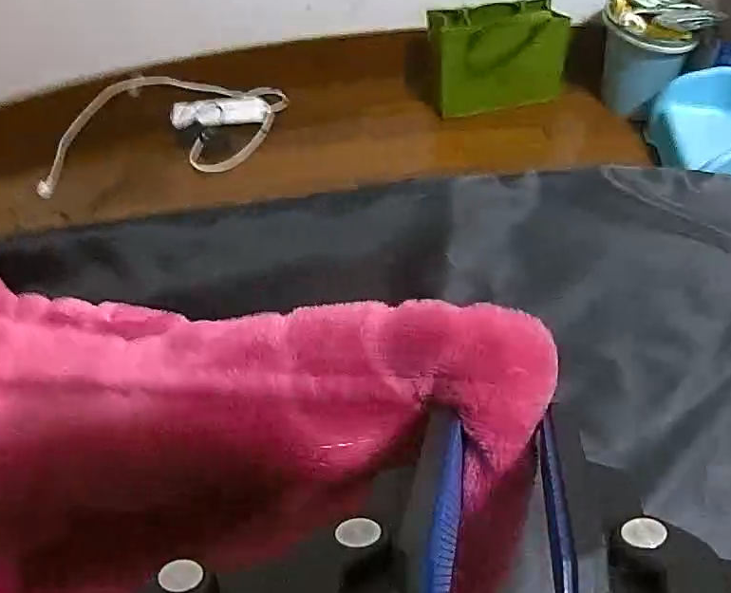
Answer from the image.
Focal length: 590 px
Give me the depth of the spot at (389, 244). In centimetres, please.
23.0 centimetres.
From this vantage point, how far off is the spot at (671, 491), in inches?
6.6 inches, roughly.
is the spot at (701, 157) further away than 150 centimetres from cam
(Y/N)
N
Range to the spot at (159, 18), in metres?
Close to 1.248 metres.
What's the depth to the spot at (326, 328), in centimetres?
Roughly 12.4 centimetres.
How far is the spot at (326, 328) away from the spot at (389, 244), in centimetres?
Approximately 11.1 centimetres.
